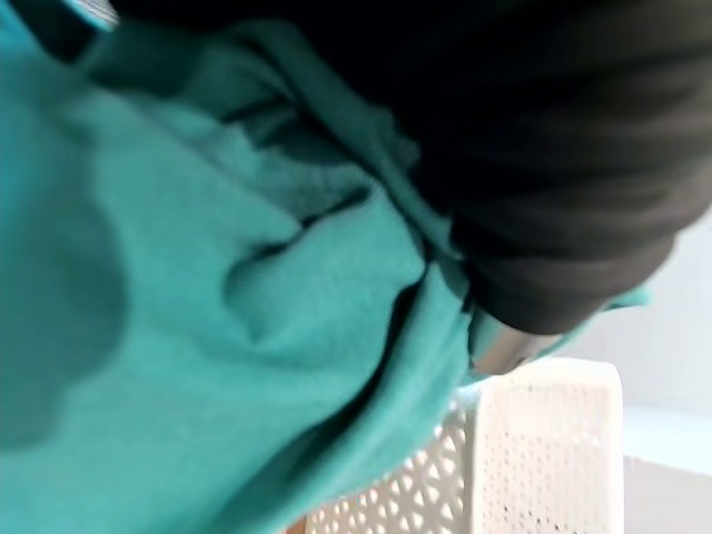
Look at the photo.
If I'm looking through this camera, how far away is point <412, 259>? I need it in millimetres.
I'd estimate 71 millimetres.

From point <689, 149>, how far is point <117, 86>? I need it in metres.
Estimated: 0.11 metres.

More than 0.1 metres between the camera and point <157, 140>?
Nope.

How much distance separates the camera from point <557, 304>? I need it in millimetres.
The depth is 78 millimetres.

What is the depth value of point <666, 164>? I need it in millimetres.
61 millimetres, roughly.

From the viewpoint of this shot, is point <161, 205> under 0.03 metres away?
Nope.

